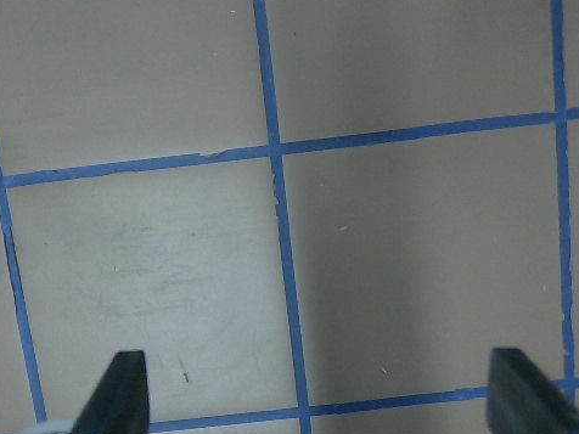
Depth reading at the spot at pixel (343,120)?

About 47.5 centimetres from the camera.

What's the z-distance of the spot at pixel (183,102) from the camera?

I'd estimate 47.1 centimetres.

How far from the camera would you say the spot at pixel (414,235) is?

Roughly 49.0 centimetres.

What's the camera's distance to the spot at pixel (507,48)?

I'd say 46.8 centimetres.

